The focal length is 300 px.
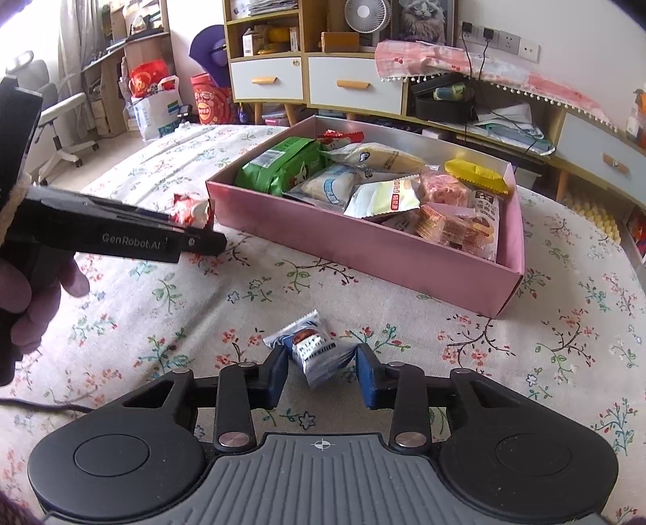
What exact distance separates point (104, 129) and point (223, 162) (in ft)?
7.995

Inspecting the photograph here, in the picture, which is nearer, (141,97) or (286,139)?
(286,139)

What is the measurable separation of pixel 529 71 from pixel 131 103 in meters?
2.037

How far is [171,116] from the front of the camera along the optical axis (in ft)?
4.765

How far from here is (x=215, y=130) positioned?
0.461m

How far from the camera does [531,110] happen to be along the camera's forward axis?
0.748m

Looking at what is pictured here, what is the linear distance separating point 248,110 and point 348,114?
1.741 ft

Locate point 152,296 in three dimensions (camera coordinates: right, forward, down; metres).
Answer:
(-0.131, 0.204, 0.013)

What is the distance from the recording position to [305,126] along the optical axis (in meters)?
0.335

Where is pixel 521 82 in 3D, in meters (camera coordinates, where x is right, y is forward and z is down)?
(0.609, 0.631, -0.608)

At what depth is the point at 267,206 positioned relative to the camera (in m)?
0.217

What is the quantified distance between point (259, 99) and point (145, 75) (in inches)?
33.54

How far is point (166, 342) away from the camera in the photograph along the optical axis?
0.580ft

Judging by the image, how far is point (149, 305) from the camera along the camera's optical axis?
0.651ft

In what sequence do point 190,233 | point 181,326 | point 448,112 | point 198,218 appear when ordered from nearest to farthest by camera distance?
point 190,233 → point 181,326 → point 198,218 → point 448,112

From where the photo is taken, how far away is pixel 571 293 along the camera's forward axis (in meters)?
0.199

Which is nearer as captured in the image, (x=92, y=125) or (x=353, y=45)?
(x=353, y=45)

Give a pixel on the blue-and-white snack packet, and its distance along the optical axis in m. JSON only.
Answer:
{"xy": [313, 351], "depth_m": 0.127}
